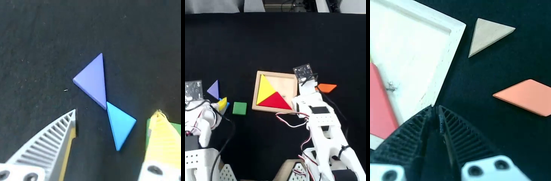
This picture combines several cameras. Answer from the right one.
Prompt: In this photo, does the orange parallelogram located at (536, 97) lie less than 10 cm from the point the shot was taken from? Answer yes or no.
Response: No

Prompt: From where this photo was taken, how far away is the surface at (459, 169)? Give it in centimeters. Just the number.
Response: 8.0

Prompt: I need to know: is the surface at (411, 159) nearer the camera than the pale wooden triangle located at (487, 32) is? Answer yes or no.
Response: Yes

Prompt: If you measured straight from the orange parallelogram located at (536, 97) to the surface at (504, 43) with a ruler, what would you get? Give it in centimeters. Just the number.
Response: 5.7

Prompt: What's the depth to the surface at (387, 128)? Give it in centimeters. Just the number.
Response: 13.9

Prompt: How far would I have to move to get from the pale wooden triangle located at (487, 32) to the surface at (501, 70) in a straight line? Give it in centimeters. Just the number.
Response: 3.6

Prompt: Compute the norm of the vector from the surface at (396, 34) to the surface at (387, 128). Give it in centimeters. Just the number.
Response: 8.1

